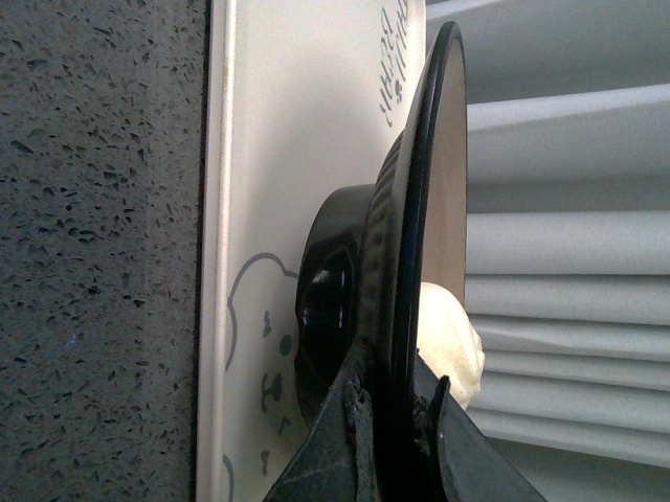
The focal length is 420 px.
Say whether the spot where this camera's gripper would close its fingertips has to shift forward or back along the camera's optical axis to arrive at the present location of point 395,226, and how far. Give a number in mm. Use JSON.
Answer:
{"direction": "back", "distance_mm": 17}

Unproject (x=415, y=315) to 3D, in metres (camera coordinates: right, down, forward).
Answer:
(0.015, 0.011, 0.078)

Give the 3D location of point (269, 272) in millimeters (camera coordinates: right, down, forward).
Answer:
(-25, 6, 160)

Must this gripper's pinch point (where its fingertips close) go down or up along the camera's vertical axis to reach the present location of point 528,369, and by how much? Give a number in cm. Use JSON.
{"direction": "down", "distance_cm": 7.8}

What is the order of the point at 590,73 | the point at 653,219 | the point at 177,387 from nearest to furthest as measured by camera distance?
the point at 177,387, the point at 653,219, the point at 590,73

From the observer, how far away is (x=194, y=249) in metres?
0.127

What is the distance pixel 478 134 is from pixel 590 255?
0.477ft

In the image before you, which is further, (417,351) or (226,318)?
(226,318)

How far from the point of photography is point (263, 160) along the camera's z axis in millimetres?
157

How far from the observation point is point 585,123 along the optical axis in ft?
1.149

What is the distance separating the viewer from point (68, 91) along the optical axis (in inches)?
3.62

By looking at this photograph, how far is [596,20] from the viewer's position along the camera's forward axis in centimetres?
37.3

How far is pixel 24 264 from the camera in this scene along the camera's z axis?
8.4 cm

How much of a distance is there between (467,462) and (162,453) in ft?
0.297

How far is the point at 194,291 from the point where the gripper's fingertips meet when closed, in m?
0.059

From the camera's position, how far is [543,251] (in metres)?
0.360

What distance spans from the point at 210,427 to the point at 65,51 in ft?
0.342

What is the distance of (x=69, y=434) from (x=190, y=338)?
4.0 centimetres

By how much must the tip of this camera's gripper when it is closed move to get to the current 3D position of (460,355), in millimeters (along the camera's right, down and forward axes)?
(37, 13, 48)

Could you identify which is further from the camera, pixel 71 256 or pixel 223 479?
pixel 223 479

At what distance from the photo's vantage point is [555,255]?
14.01 inches

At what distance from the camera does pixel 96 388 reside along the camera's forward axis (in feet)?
0.322

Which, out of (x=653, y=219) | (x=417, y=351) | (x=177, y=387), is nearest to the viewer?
(x=417, y=351)

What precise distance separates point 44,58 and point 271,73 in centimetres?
9.0

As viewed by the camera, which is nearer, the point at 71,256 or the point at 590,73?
the point at 71,256

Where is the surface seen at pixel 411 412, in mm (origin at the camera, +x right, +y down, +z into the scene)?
(13, 27, 72)

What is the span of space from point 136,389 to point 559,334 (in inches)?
13.66
